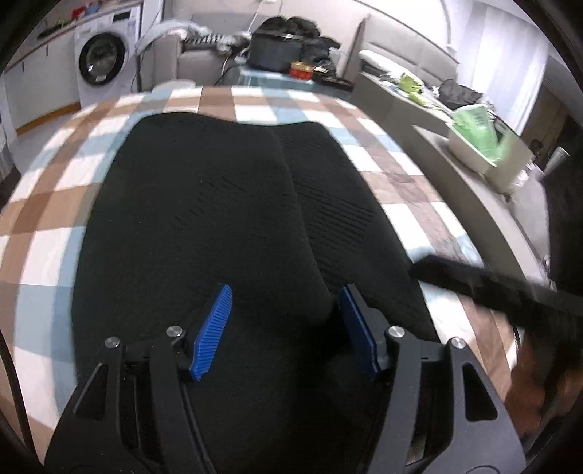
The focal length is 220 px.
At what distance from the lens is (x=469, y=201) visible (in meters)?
0.304

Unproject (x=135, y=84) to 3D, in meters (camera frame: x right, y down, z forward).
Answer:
(-1.522, -1.482, 1.583)

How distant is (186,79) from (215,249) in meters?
2.115

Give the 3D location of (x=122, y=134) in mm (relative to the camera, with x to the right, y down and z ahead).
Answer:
(-259, -152, 271)

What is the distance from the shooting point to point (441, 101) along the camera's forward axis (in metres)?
2.114

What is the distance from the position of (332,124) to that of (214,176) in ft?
1.081

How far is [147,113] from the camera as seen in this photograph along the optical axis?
329 mm

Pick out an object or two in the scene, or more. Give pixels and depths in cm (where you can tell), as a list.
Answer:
- black garment (219,219): 18.1 cm
- checked cloth (55,204)
- pale curtains (510,55)

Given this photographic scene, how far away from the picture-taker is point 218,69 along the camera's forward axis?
1.571 m

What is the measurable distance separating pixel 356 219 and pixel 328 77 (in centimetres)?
133.9

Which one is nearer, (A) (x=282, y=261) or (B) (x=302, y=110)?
(A) (x=282, y=261)

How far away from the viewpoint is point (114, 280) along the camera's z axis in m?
0.140

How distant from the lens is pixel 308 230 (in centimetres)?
19.3

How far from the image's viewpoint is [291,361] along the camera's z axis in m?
0.135

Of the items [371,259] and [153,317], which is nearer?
[153,317]

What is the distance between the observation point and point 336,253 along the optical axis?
0.604 feet

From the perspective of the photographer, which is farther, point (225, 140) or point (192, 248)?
point (225, 140)

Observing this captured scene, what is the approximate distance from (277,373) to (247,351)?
2.6 centimetres
